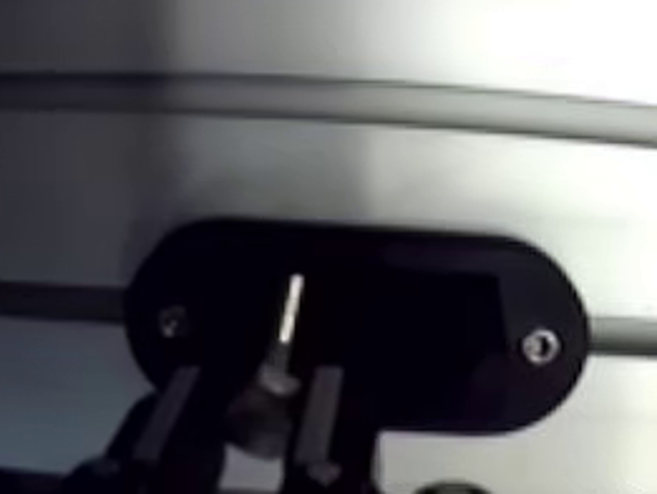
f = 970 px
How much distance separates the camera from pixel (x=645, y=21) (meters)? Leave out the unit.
0.202

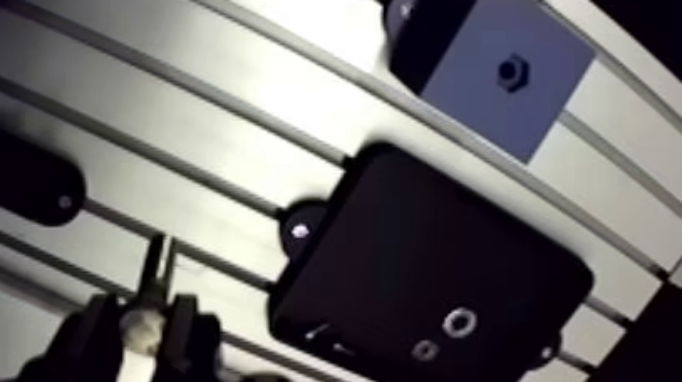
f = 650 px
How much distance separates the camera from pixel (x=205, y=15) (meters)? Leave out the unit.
0.356

